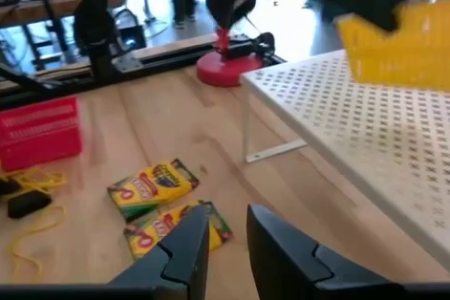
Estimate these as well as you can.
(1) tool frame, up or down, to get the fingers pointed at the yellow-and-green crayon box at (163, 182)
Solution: down
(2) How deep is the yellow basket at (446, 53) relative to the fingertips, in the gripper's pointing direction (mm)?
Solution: 119 mm
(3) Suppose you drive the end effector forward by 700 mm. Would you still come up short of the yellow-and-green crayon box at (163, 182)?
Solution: no
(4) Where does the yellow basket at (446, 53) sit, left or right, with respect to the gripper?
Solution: right
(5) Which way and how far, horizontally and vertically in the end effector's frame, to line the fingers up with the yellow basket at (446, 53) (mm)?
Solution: right by 148 mm / up by 56 mm
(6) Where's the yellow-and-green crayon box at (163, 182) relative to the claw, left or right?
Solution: left
